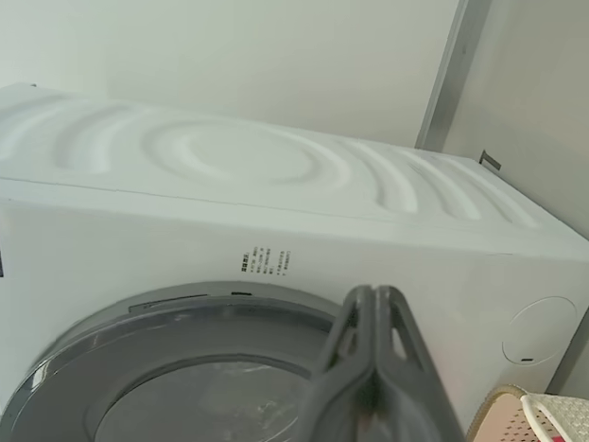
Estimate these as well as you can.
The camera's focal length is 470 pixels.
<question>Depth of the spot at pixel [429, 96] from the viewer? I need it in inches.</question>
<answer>39.3</answer>
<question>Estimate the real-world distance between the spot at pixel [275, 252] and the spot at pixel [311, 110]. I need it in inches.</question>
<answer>23.7</answer>
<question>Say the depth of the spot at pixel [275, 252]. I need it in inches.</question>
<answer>18.3</answer>
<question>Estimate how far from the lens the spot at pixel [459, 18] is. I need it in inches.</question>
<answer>36.9</answer>
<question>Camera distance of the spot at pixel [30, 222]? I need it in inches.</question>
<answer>17.0</answer>
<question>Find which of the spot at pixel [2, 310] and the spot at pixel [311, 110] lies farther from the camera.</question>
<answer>spot at pixel [311, 110]</answer>
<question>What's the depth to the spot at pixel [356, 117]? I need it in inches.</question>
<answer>39.9</answer>
